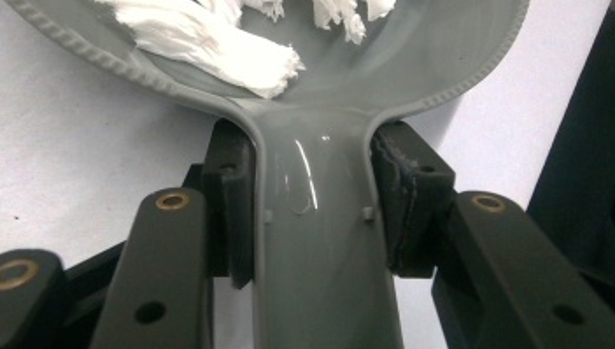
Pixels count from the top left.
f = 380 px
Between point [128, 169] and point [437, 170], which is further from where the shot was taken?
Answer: point [128, 169]
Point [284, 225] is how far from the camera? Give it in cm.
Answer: ~8.9 centimeters
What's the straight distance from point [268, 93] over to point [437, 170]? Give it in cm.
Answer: ~5.5 centimeters
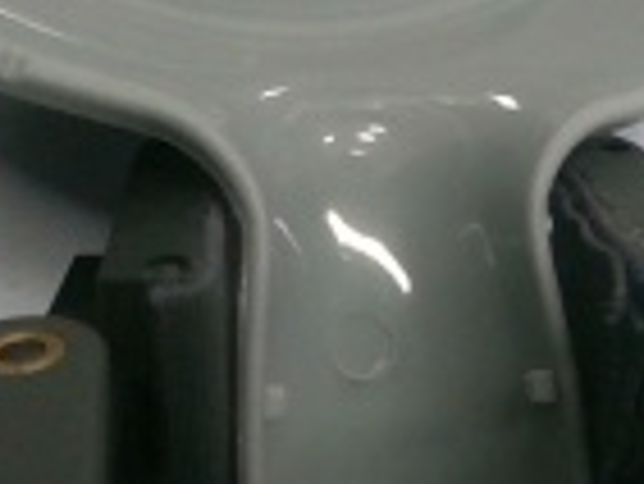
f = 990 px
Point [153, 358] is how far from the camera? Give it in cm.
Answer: ~8.0 centimeters
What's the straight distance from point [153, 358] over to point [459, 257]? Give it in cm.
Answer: ~3.1 centimeters
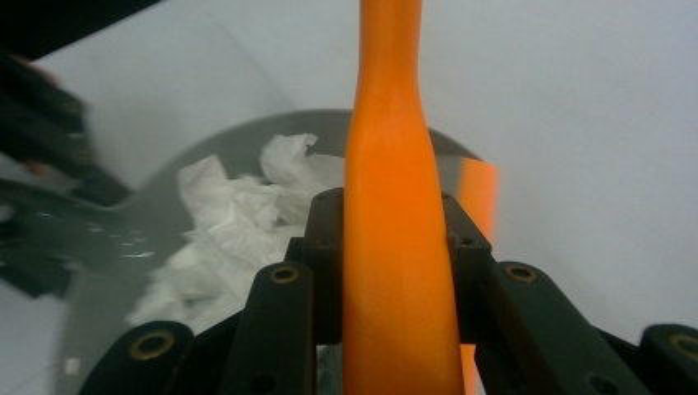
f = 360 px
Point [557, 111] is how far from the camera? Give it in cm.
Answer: ~18.8 centimeters
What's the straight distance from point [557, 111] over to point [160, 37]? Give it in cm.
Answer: ~28.4 centimeters
